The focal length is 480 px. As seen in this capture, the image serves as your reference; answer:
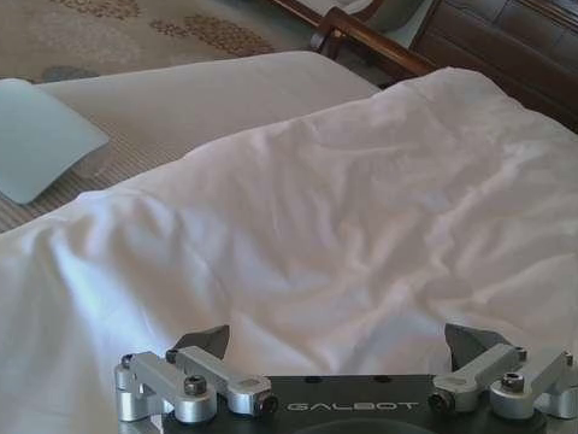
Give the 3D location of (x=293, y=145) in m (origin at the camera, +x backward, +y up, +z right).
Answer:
(-0.597, 0.089, 0.006)

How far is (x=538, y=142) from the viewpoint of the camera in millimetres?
1126

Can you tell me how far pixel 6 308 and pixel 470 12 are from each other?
3008 millimetres

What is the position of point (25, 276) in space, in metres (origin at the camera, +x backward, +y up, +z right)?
(-0.313, -0.039, -0.169)

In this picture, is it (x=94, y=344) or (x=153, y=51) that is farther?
(x=153, y=51)

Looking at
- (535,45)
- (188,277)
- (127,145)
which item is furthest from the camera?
(535,45)

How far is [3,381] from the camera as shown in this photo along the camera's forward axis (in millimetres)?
274

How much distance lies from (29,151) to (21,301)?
16.23 inches

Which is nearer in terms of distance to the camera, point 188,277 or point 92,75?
point 188,277

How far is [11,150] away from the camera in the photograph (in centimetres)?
64.6

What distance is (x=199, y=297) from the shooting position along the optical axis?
377mm

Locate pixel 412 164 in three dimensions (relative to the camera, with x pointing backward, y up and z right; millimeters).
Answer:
(-736, 82, 194)

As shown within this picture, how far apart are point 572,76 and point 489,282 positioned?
2565mm

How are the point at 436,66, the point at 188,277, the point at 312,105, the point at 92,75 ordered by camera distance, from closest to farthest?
the point at 188,277 → the point at 312,105 → the point at 436,66 → the point at 92,75

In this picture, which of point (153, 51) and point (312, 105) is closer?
point (312, 105)

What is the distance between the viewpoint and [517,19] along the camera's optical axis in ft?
8.612

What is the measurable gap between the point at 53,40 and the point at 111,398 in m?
2.054

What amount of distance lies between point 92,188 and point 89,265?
39.5 centimetres

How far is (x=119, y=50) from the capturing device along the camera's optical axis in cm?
213.5

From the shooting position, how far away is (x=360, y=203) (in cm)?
58.8

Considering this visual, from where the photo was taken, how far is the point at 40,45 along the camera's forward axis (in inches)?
75.05

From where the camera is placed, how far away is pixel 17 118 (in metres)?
0.673

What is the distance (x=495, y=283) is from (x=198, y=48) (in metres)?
2.238
